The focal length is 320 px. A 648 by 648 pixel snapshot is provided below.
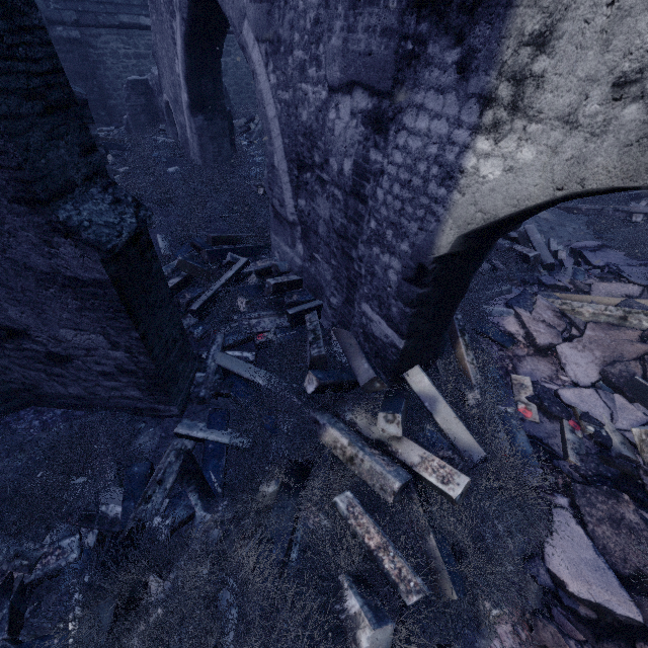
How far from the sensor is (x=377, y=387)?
11.2 ft

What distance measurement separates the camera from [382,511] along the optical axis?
109 inches

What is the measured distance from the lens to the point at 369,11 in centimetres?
234

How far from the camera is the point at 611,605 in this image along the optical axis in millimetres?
2496

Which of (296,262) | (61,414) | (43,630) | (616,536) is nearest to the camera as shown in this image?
(43,630)

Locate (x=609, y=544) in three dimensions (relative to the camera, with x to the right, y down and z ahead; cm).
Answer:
(253, 195, 287)

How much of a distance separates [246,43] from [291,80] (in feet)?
4.20

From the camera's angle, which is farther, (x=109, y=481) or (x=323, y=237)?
(x=323, y=237)

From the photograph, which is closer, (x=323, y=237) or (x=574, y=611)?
(x=574, y=611)

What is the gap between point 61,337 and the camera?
2775 millimetres

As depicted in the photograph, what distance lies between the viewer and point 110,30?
10.8 meters

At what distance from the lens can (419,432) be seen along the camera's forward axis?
326cm

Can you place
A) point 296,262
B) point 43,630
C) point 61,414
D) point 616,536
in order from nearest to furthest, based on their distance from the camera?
point 43,630 → point 616,536 → point 61,414 → point 296,262

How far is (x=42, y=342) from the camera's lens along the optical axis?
112 inches

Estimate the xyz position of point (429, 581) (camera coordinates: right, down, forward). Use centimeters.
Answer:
(82, 201, 252)

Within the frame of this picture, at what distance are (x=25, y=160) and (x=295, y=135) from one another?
2.65 metres

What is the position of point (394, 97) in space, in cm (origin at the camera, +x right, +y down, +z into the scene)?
(52, -167, 239)

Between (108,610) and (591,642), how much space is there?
3.48m

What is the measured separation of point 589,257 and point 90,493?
8597 millimetres

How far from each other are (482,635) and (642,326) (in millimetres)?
4657

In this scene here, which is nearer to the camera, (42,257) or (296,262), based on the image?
(42,257)

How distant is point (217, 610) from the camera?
2154 mm

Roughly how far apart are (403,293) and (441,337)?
1.01m
